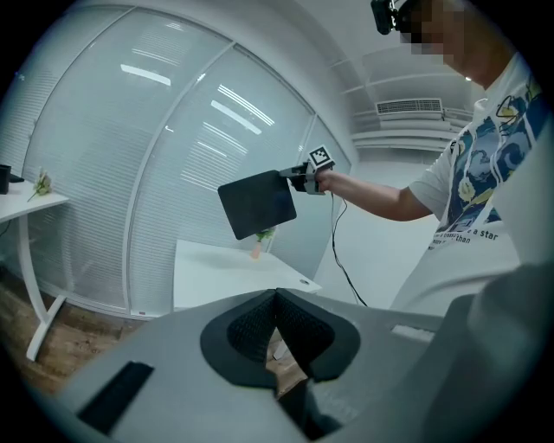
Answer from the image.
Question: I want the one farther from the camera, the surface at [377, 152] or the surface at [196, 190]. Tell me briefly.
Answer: Probably the surface at [377, 152].

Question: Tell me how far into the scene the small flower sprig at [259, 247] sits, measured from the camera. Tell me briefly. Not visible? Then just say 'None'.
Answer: Estimated at 98.3 cm.

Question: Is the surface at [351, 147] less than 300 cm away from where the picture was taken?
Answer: yes

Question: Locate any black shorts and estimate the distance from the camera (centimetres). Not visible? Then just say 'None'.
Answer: None

